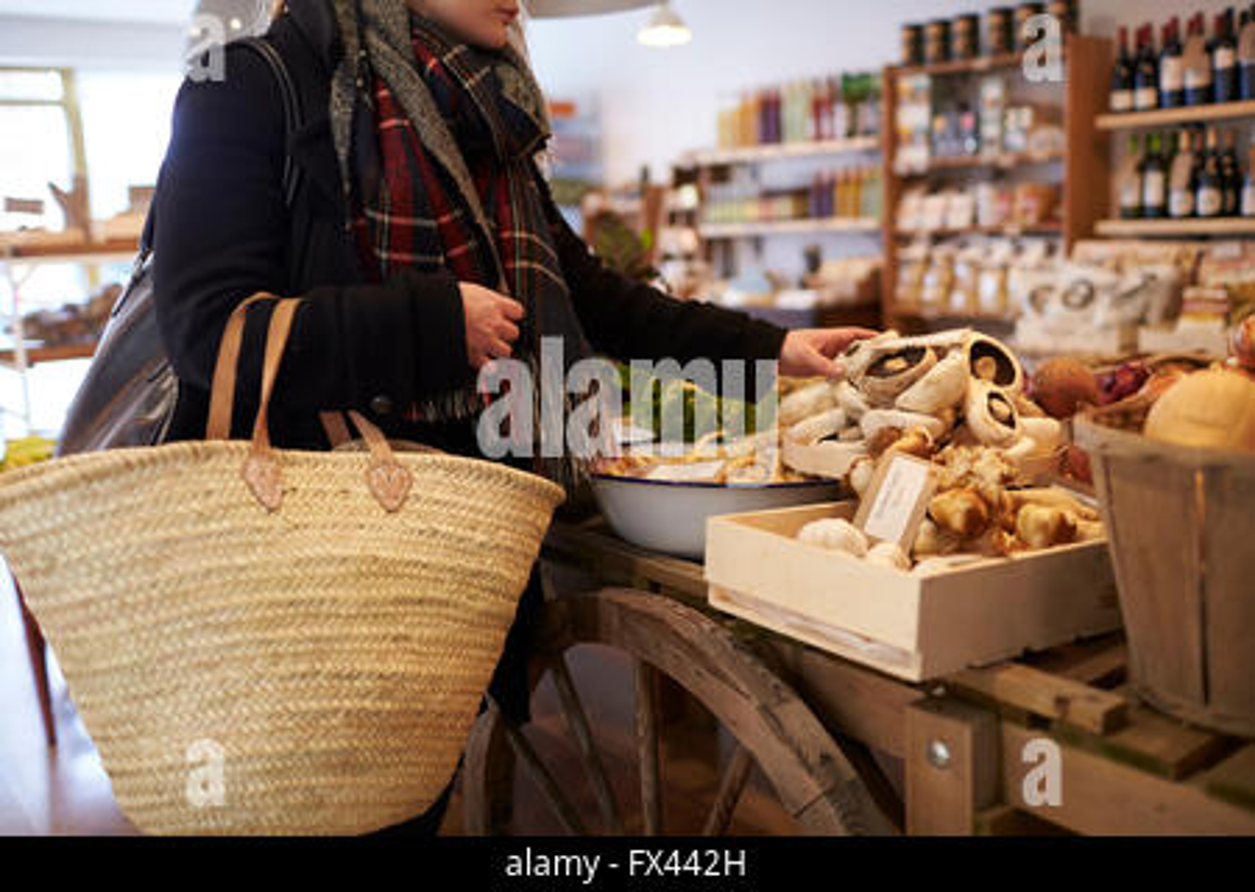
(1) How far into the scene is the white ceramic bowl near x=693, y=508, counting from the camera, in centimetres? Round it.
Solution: roughly 208 centimetres
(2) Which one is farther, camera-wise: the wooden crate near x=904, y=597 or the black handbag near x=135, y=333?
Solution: the black handbag
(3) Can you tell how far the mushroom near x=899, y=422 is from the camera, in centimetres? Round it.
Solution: roughly 198 centimetres
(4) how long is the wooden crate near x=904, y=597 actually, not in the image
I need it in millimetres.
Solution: roughly 404 millimetres
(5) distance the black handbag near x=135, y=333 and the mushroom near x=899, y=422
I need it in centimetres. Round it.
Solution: roughly 91 centimetres
